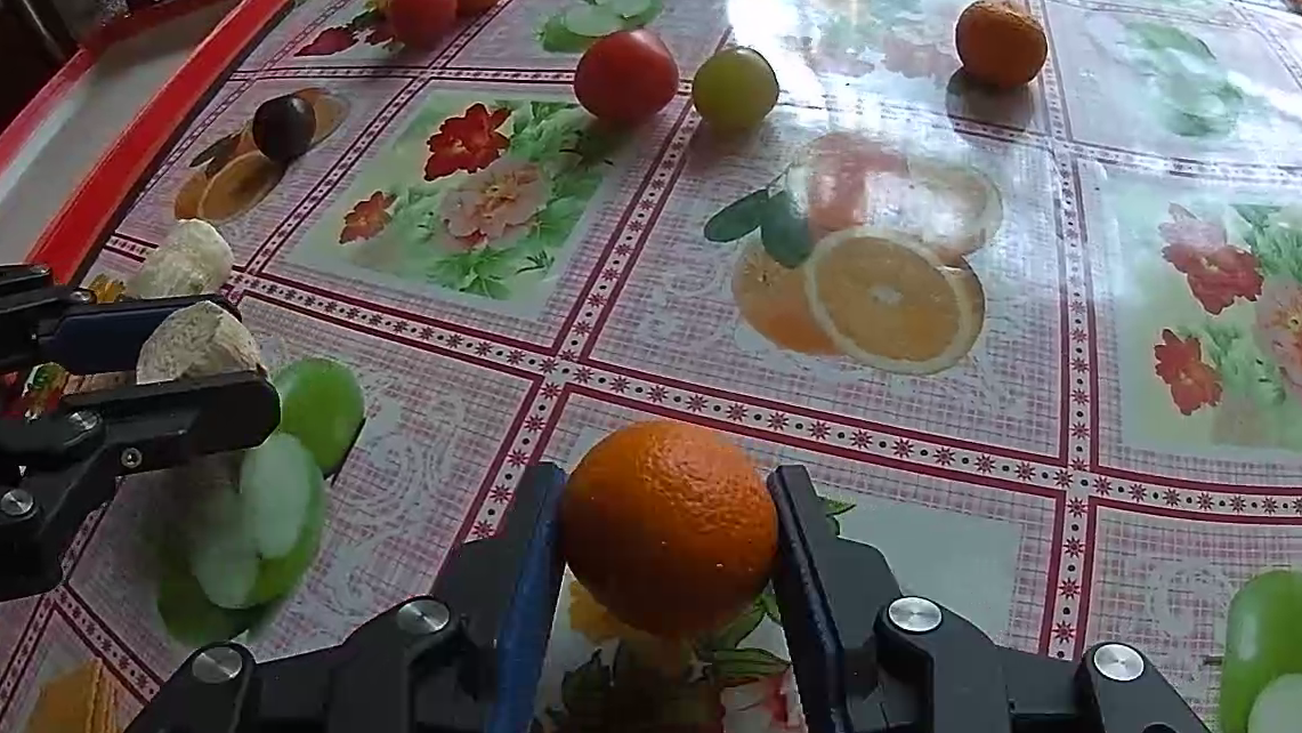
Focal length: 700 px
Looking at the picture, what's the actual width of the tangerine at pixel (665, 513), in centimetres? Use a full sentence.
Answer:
The span of the tangerine at pixel (665, 513) from edge to edge is 3.3 centimetres.
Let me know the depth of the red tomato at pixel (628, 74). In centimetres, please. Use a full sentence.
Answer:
The distance from the camera to the red tomato at pixel (628, 74) is 21.5 centimetres.
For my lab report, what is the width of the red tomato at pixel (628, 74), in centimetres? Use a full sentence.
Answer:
The breadth of the red tomato at pixel (628, 74) is about 3.2 centimetres.
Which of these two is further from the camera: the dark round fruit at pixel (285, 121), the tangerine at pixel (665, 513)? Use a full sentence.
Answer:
Of the dark round fruit at pixel (285, 121) and the tangerine at pixel (665, 513), the one farther from the camera is the dark round fruit.
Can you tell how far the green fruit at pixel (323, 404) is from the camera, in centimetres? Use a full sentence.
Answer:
In this image, the depth of the green fruit at pixel (323, 404) is roughly 17.1 centimetres.
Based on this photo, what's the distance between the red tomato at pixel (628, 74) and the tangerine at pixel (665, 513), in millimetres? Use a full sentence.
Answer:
A string stretched from the red tomato at pixel (628, 74) to the tangerine at pixel (665, 513) would measure 157 millimetres.
